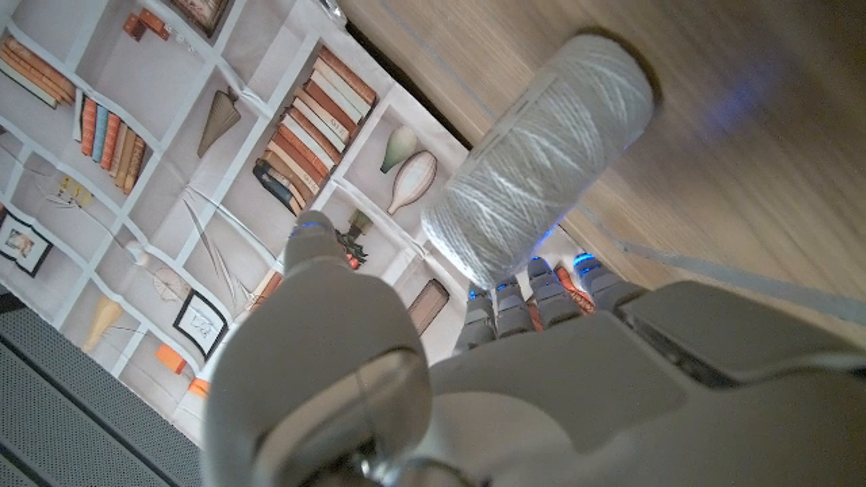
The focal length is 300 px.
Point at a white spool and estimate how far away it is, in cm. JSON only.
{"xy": [578, 115], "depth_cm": 11.8}
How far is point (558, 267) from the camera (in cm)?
50.7
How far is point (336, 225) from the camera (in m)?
0.568
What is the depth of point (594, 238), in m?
0.379
